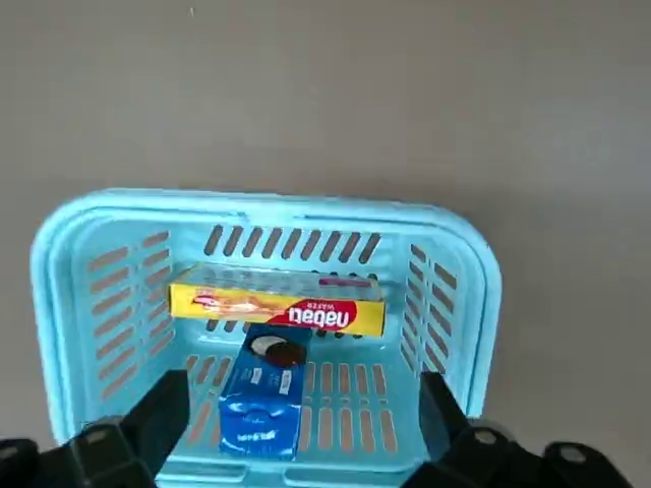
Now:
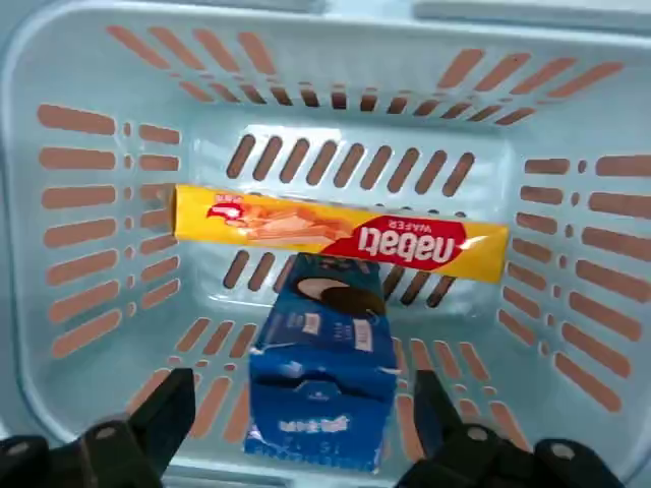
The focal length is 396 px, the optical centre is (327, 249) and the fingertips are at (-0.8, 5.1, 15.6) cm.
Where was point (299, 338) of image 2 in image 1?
[247, 387]
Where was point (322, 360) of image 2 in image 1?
[259, 401]
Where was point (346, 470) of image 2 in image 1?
[276, 459]
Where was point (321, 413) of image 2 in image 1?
[260, 430]
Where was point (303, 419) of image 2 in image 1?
[250, 433]
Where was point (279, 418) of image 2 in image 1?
[237, 433]
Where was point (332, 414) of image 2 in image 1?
[266, 430]
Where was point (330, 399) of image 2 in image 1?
[264, 422]
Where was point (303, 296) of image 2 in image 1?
[254, 353]
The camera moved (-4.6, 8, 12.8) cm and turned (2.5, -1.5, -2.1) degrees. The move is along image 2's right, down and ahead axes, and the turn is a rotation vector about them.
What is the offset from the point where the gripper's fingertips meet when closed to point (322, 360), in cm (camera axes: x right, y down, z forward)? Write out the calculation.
Same point in image 1: (259, 401)
Lens distortion: small
With the camera's turn undone = (259, 401) rotated by (-2.5, 1.5, 2.1) degrees = (263, 418)
Disparity in x = 263 - 322 = -59 px
Pixels from centre = 263 - 327 = -64 px
Depth = (focal length · move right - pixels from centre · move ahead) / disparity = (396 · (-4.6) - (-64) · 12.8) / (-59) = (-1821.6 - (-819.2)) / (-59) = -1002.4 / (-59) = 17.0 cm
Right of the camera = (x - centre x) · depth / focal length = (322 - 327) · 17.0 / 396 = -0.2 cm
Down from the camera = (y - centre y) · depth / focal length = (360 - 249) · 17.0 / 396 = 4.8 cm
From the fingertips = (right, down, depth) - fingertips = (-0.2, 4.8, 17.0) - (-0.8, 5.1, 15.6) = (0.6, -0.3, 1.4) cm
Between the fingers? maybe
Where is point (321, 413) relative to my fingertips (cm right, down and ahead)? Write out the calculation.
Same point in image 1: (260, 430)
Lens distortion: small
With the camera's turn undone = (260, 430) rotated by (-2.5, 1.5, 2.1) degrees = (262, 448)
Disparity in x = 262 - 321 = -59 px
Pixels from centre = 262 - 327 = -65 px
Depth = (focal length · move right - pixels from centre · move ahead) / disparity = (396 · (-4.6) - (-65) · 12.8) / (-59) = (-1821.6 - (-832)) / (-59) = -989.6 / (-59) = 16.8 cm
Right of the camera = (x - centre x) · depth / focal length = (321 - 327) · 16.8 / 396 = -0.3 cm
Down from the camera = (y - centre y) · depth / focal length = (413 - 249) · 16.8 / 396 = 7.0 cm
From the fingertips = (right, down, depth) - fingertips = (-0.3, 7.0, 16.8) - (-0.8, 5.1, 15.6) = (0.5, 1.9, 1.2) cm
Between the fingers? no
